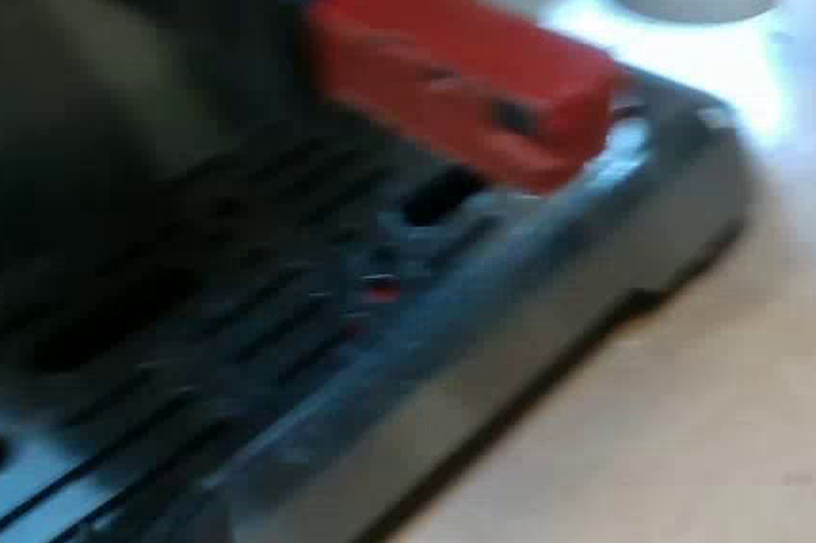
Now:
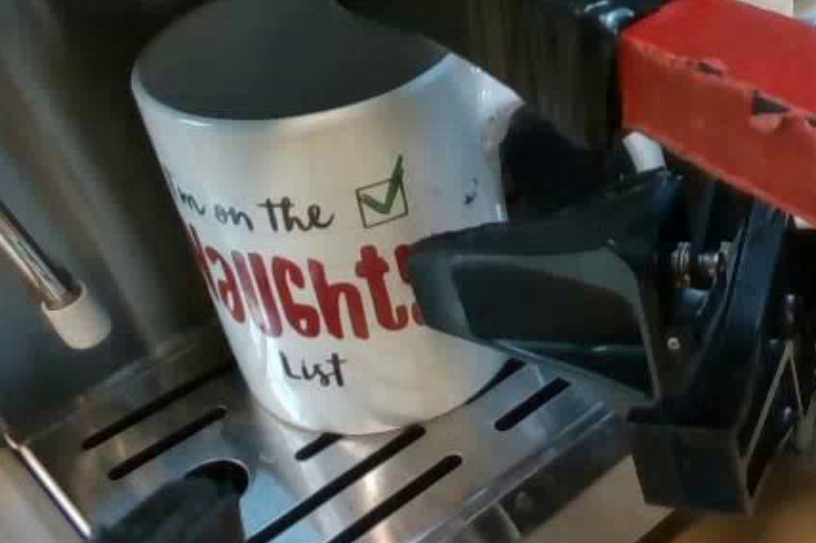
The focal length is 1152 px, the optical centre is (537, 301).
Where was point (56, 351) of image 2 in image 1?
out of view
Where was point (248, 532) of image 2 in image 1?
[13, 504]
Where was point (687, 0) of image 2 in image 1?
out of view
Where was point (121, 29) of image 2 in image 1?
out of view
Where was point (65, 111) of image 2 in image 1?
out of view
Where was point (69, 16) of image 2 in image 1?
out of view
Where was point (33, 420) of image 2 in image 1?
out of view
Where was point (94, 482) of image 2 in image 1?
out of view
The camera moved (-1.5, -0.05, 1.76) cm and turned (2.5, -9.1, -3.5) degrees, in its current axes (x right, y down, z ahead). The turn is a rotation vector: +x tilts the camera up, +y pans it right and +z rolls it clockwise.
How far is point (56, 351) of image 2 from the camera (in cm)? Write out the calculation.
In image 1: out of view, so can't triangulate
Estimated depth ≈ 31.8 cm
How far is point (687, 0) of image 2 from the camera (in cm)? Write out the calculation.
In image 1: out of view, so can't triangulate
Estimated depth ≈ 16.3 cm
